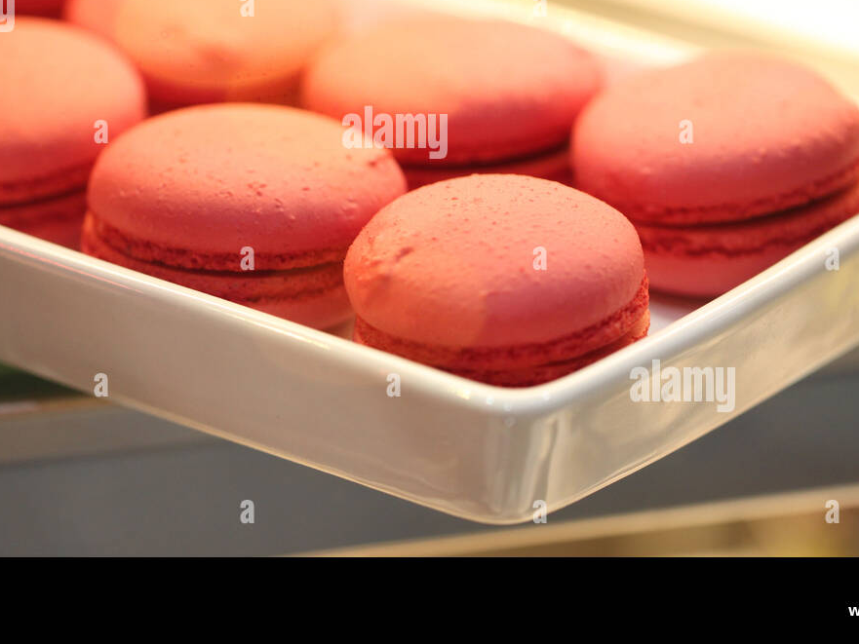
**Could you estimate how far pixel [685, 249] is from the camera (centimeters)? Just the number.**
30.1

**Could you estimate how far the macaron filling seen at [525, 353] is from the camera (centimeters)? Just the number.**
26.9

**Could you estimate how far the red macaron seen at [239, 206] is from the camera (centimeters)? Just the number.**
29.1

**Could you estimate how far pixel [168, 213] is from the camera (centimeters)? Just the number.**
29.2

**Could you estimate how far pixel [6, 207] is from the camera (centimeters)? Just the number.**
31.6

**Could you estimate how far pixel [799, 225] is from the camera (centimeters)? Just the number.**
30.4

